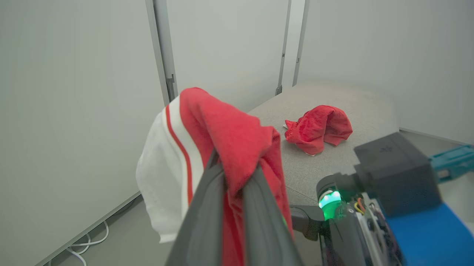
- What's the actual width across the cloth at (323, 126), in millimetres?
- Approximately 97mm.
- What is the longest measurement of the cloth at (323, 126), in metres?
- Approximately 0.168m.
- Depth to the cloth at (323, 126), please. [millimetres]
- Approximately 463mm.
